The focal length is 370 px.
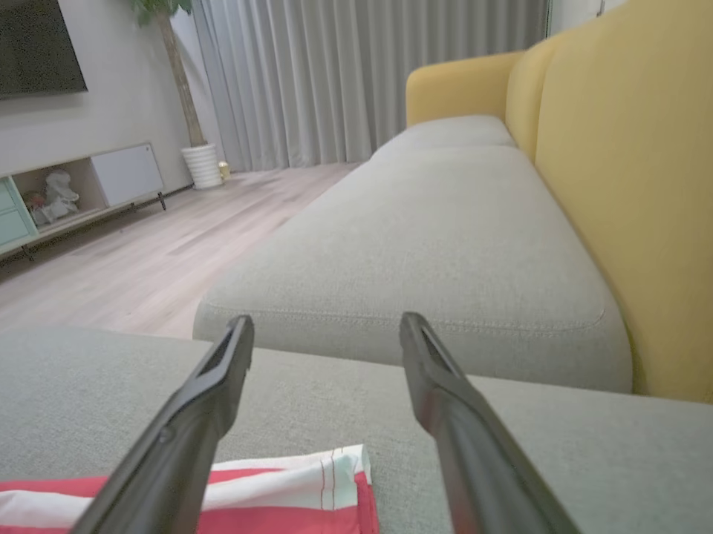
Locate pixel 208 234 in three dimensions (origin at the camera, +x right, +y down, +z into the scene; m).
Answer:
(-0.827, -0.182, 1.996)

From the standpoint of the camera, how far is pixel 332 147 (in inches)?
145.61

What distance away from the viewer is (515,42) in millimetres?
3019

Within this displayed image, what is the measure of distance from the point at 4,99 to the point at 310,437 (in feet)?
9.12

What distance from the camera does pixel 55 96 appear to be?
2.21m

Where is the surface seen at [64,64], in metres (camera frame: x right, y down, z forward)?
(-1.858, -1.305, 2.209)

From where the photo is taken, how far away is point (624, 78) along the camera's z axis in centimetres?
54.3

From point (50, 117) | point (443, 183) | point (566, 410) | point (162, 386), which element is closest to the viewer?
point (566, 410)

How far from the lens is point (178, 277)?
148.0 centimetres

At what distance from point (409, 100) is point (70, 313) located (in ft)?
7.63

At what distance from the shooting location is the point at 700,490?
17.7cm

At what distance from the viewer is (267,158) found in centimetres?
390.8

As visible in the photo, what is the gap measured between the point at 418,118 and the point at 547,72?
1.48m

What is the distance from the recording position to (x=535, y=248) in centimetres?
51.7

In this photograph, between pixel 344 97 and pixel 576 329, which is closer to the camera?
pixel 576 329

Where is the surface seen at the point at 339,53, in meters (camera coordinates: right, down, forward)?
(-0.160, -1.863, 3.330)

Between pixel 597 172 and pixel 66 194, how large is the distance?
2.65 m

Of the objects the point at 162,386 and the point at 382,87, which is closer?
the point at 162,386

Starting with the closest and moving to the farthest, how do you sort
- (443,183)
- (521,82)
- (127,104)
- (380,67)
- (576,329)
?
(576,329) < (443,183) < (521,82) < (127,104) < (380,67)

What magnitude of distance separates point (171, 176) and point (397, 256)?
10.636 ft

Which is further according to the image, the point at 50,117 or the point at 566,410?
the point at 50,117

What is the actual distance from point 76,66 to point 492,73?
2.63 metres

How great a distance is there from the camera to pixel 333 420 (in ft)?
0.77
